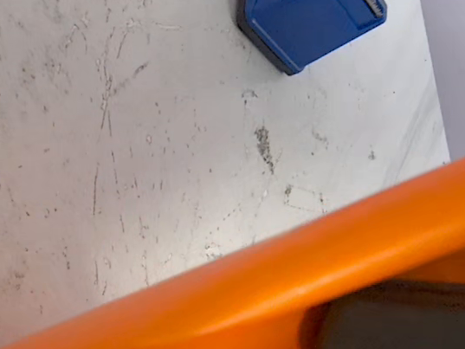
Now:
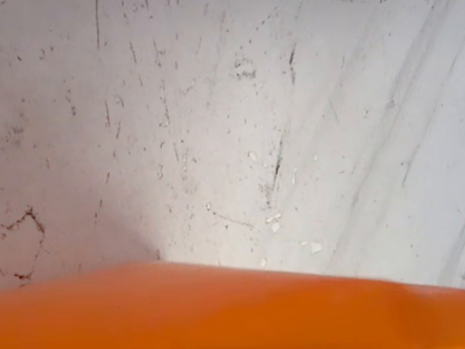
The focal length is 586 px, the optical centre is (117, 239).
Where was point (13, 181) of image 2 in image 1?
[9, 321]
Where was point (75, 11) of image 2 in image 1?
[78, 182]
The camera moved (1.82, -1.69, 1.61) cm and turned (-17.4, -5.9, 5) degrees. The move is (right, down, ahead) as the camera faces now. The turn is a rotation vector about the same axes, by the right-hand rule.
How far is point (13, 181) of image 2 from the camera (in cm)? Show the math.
Match in image 1: (9, 321)
Lens distortion: small, but non-square pixels can throw off triangulation
Depth by eye ≈ 20.1 cm
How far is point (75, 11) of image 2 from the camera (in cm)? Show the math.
Match in image 1: (78, 182)
Lens distortion: small, but non-square pixels can throw off triangulation
Depth by eye ≈ 21.3 cm
